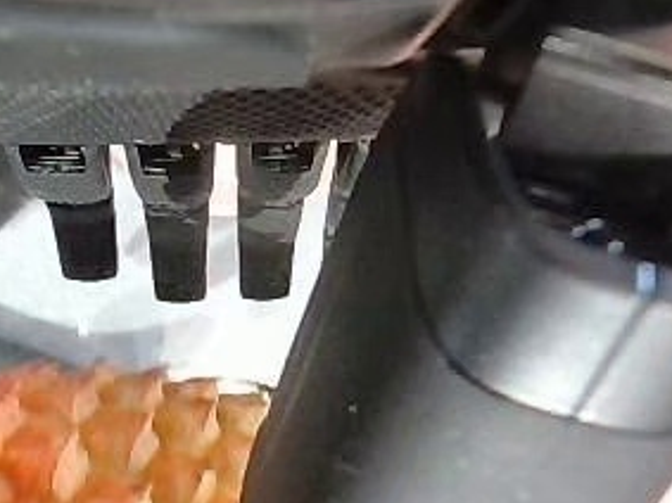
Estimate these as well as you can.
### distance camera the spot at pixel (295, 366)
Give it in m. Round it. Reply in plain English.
The camera sees the spot at pixel (295, 366) at a depth of 0.07 m.

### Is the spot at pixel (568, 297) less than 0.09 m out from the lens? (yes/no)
yes

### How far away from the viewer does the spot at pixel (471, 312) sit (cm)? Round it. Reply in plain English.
In camera coordinates, the spot at pixel (471, 312) has a depth of 5 cm.

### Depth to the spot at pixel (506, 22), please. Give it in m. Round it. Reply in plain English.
In this image, the depth of the spot at pixel (506, 22) is roughly 0.06 m.

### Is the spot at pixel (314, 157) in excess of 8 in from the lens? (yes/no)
no

